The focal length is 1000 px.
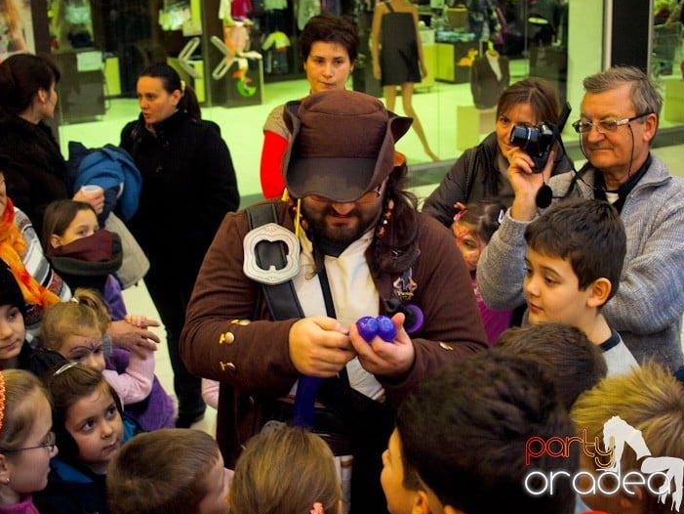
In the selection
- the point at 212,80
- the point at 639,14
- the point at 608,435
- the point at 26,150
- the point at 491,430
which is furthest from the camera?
the point at 639,14

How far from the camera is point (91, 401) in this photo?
111 inches

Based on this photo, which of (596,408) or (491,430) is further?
(596,408)

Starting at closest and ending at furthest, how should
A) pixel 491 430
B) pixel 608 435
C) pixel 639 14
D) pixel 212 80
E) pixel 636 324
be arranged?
pixel 491 430 < pixel 608 435 < pixel 636 324 < pixel 212 80 < pixel 639 14

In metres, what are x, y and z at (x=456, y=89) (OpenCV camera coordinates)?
(1.01, -1.49, 8.92)

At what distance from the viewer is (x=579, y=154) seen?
9241 millimetres

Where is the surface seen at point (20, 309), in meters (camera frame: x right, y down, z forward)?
(-0.96, 0.15, 2.98)

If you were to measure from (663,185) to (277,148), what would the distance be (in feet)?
4.86

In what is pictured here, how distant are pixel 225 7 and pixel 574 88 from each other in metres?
3.61

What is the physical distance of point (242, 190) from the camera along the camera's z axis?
806cm

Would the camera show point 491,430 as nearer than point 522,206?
Yes

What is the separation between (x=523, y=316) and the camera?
3044 mm

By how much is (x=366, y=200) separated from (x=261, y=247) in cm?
26

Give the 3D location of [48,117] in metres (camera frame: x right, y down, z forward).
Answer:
(-1.23, -0.58, 4.21)

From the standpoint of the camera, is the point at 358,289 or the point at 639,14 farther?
the point at 639,14

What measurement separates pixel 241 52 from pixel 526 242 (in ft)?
17.7

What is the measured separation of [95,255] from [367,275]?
183 cm

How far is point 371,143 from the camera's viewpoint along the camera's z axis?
2.12 m

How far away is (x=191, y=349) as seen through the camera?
223cm

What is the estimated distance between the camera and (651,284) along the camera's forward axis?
105 inches

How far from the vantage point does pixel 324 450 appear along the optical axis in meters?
2.08

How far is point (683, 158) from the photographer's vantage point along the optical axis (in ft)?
30.5

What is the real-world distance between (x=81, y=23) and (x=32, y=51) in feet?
2.68
